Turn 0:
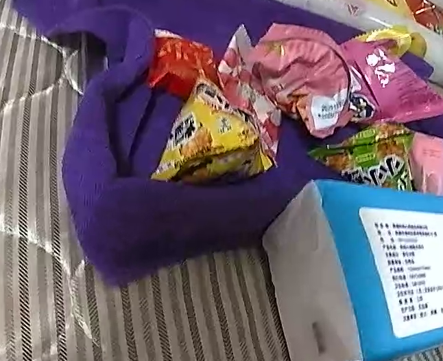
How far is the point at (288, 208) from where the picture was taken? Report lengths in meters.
0.209 metres
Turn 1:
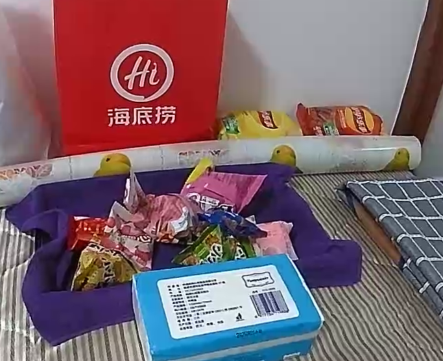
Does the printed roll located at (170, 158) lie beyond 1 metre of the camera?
No
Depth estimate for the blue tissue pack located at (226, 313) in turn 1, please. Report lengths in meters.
0.339 metres
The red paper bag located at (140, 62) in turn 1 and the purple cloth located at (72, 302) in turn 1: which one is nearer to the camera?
The purple cloth
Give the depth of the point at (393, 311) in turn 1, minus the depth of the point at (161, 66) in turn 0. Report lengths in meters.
0.196 metres
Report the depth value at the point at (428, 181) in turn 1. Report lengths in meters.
0.652 metres
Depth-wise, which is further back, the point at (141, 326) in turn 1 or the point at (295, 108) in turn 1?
The point at (295, 108) in turn 1
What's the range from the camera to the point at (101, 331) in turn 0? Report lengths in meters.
0.172 metres
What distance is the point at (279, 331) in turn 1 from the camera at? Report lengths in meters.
0.338 metres
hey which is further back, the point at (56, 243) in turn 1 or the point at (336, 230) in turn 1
The point at (336, 230) in turn 1
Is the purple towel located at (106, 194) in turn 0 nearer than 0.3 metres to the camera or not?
Yes
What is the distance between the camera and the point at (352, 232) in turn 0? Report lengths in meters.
0.184 metres
